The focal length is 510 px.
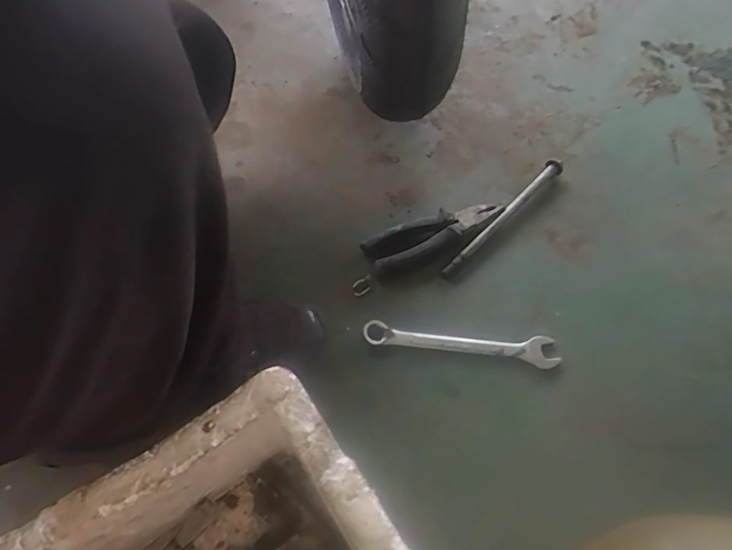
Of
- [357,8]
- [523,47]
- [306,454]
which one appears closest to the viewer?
[306,454]

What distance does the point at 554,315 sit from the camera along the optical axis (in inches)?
21.75

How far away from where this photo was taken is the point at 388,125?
2.301ft

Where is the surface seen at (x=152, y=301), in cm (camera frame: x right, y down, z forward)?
(-7.0, 0.9, 16.6)

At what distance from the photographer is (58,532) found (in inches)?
11.99

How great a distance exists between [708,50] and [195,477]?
91.9cm

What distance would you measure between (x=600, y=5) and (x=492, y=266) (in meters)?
0.569

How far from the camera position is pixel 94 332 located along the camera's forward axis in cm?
15.1

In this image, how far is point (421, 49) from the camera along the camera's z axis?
1.409 ft

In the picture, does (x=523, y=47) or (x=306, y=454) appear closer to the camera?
(x=306, y=454)

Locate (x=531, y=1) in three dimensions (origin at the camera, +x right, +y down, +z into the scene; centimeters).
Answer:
(27.0, -44.4, 82.7)

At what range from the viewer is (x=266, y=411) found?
340 mm

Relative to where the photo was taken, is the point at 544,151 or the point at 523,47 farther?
the point at 523,47

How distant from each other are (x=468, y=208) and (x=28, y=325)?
52.5cm

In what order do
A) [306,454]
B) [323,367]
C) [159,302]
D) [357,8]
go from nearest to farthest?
[159,302] < [306,454] < [357,8] < [323,367]

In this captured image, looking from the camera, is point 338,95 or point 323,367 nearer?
point 323,367

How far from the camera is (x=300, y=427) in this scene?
347 millimetres

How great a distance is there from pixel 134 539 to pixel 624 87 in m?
0.806

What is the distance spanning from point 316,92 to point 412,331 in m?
0.382

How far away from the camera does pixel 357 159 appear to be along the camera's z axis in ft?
2.159

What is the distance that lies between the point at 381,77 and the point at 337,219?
184 millimetres

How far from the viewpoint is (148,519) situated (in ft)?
1.193

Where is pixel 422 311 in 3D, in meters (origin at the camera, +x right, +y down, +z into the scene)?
(0.061, 0.039, 0.547)
